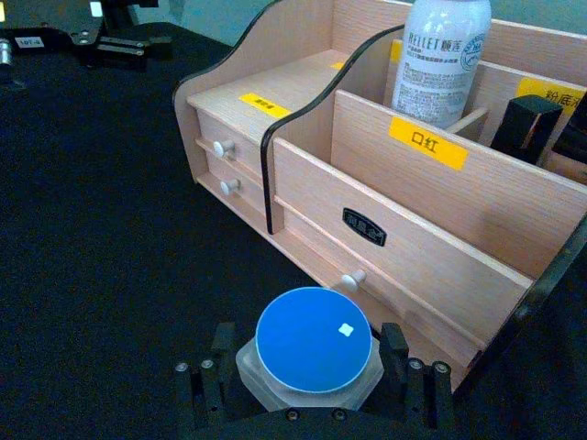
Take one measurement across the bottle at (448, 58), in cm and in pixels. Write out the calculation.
Real size ≈ 4.3 cm
Edge pixels: (402, 45), (476, 67)
Apparent size = sqrt((476 - 402)^2 + (67 - 45)^2) = 77 px
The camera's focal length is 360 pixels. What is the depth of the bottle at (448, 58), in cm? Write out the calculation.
Depth = focal length * real size / apparent size = 360 * 4.3 / 77 = 20.1 cm
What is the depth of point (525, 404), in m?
0.194
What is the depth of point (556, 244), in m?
0.180
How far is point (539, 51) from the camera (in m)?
0.241
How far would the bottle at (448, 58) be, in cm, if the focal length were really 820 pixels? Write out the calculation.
Depth = focal length * real size / apparent size = 820 * 4.3 / 77 = 45.8 cm
